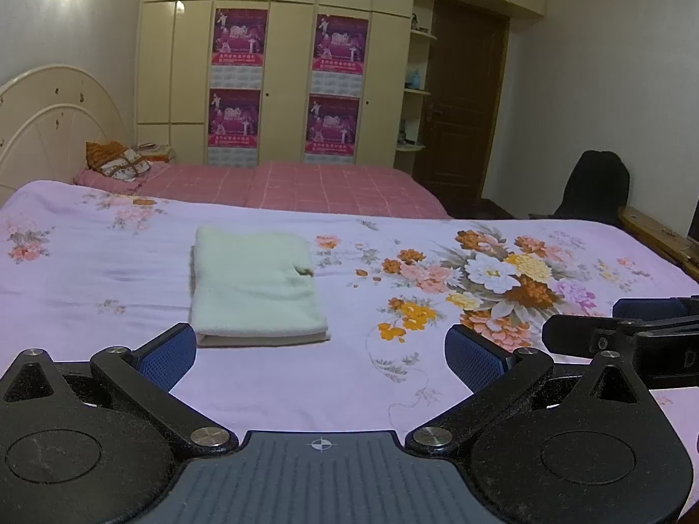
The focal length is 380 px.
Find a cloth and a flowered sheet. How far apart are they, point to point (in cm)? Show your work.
Cloth: pixel (255, 291), depth: about 53.8 cm
Flowered sheet: pixel (71, 273), depth: about 53.3 cm
Difference in the image plane: about 31.7 cm
Depth difference = 53.8 - 53.3 = 0.5 cm
Distance = sqrt(difference in the image plane^2 + depth difference^2) = sqrt(31.7^2 + 0.5^2) = 31.7 cm
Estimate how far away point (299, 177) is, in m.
2.099
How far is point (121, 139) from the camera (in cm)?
226.2
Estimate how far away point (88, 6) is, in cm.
154.2
